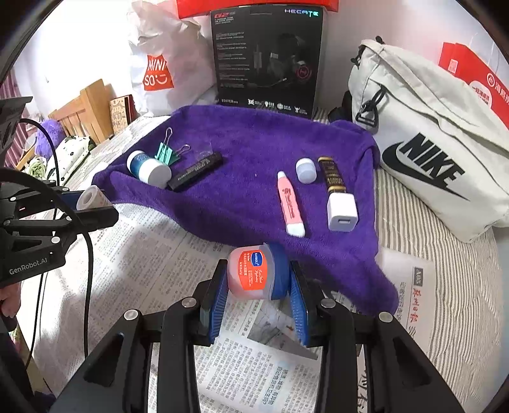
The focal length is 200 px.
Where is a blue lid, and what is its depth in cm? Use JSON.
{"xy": [282, 264], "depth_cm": 10.8}
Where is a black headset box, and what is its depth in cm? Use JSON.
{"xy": [267, 48], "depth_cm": 25.2}
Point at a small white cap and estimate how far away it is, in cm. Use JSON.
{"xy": [306, 169], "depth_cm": 21.4}
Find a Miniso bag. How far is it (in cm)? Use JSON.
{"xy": [172, 59], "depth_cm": 24.6}
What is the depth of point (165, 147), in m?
0.252
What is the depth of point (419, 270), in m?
0.148
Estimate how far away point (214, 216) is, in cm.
16.2
